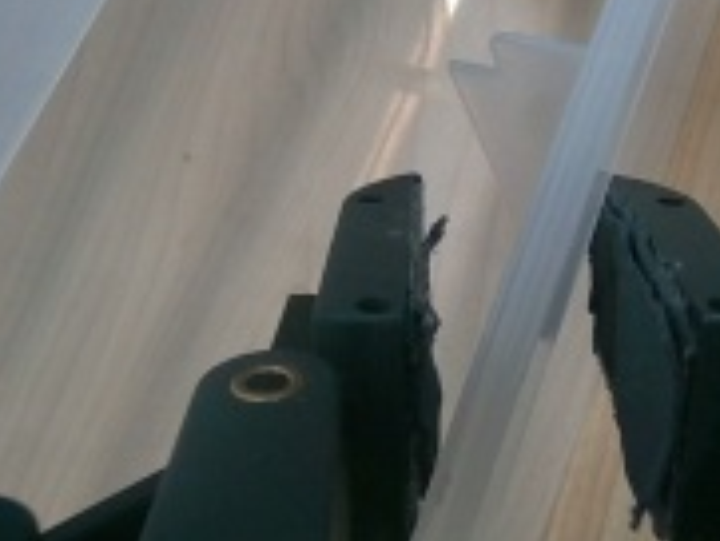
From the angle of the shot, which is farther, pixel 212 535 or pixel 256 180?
pixel 256 180

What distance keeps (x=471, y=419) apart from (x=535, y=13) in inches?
5.99

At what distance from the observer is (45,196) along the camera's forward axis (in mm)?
238

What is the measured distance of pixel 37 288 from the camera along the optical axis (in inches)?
9.01

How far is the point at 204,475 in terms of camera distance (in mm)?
63

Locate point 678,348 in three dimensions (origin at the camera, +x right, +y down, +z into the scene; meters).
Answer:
(0.029, 0.007, 0.075)

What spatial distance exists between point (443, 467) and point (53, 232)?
0.176 meters

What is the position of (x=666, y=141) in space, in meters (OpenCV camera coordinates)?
(0.070, -0.029, 0.189)

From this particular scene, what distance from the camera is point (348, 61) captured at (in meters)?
0.222

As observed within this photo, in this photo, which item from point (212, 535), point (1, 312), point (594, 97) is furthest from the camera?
point (1, 312)

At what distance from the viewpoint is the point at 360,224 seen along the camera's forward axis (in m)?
0.094

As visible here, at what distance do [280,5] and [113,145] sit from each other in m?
0.058

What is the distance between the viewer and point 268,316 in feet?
0.677

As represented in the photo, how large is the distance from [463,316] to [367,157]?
4.8cm

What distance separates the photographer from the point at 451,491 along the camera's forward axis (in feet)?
0.270

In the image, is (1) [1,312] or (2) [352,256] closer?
(2) [352,256]

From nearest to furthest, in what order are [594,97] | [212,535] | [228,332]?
[212,535], [594,97], [228,332]

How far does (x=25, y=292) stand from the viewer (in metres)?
0.230

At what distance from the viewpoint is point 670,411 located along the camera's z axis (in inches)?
2.97

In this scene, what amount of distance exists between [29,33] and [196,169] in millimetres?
75

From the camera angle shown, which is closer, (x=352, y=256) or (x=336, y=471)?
(x=336, y=471)

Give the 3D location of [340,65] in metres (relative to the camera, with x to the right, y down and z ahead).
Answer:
(-0.004, -0.053, 0.222)

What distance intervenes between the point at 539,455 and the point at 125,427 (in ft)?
0.319
